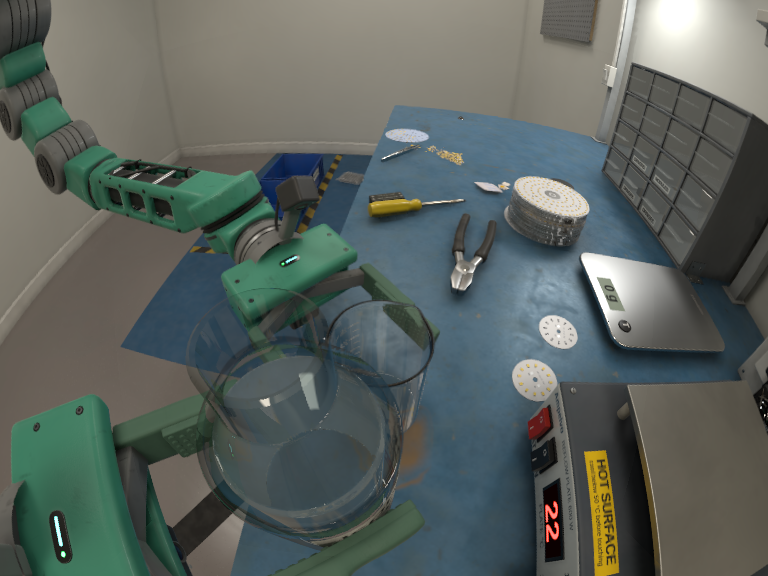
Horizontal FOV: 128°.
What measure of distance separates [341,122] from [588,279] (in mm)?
2473

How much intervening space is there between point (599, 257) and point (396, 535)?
18.31 inches

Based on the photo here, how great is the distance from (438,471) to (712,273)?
0.606 meters

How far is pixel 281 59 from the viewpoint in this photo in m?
2.098

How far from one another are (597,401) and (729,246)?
0.500m

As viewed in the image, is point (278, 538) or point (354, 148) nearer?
point (278, 538)

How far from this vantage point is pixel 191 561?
2.142ft

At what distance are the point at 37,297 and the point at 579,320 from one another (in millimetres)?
2571

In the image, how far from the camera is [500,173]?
642 mm

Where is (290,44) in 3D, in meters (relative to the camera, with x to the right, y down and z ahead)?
(-0.684, -1.780, 2.014)

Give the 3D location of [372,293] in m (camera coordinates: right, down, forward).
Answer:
(-0.010, 0.005, 0.303)

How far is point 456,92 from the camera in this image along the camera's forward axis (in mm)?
2162

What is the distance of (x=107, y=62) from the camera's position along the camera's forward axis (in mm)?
1517

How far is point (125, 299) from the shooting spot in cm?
138.4

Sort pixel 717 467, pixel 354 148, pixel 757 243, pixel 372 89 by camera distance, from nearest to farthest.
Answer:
pixel 717 467, pixel 757 243, pixel 372 89, pixel 354 148

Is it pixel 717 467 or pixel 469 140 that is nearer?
pixel 717 467

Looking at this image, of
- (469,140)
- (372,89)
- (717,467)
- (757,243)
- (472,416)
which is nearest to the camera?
(717,467)

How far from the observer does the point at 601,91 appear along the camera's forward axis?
939 mm

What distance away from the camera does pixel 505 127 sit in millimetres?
904

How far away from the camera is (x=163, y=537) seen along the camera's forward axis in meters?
0.090

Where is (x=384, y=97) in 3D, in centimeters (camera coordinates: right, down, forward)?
(0.4, -139.7, 225.9)

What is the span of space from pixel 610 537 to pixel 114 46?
3168mm

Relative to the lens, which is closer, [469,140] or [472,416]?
[472,416]
